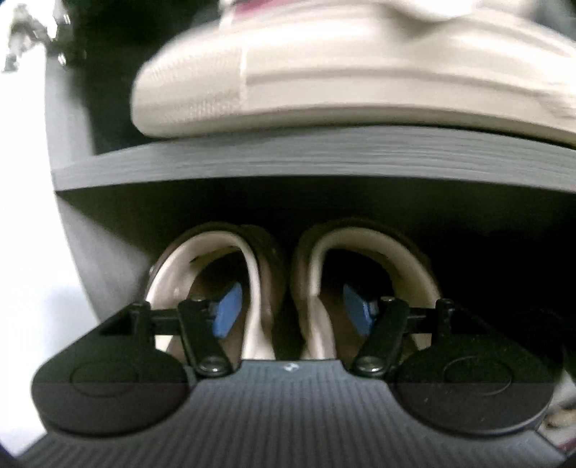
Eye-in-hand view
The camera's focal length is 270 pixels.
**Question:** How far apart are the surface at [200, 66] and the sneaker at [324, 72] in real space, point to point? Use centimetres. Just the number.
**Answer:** 4.6

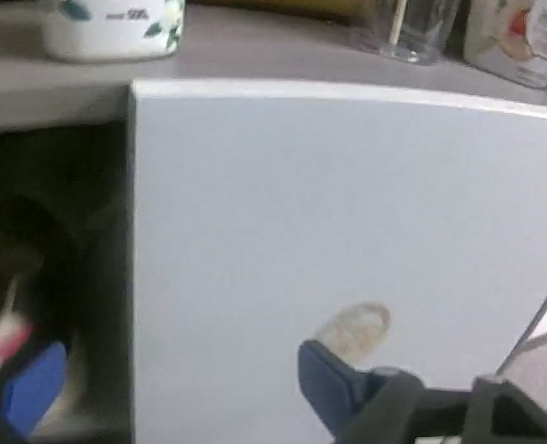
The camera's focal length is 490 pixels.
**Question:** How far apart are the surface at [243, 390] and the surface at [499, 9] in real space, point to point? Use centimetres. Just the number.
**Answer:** 32.6

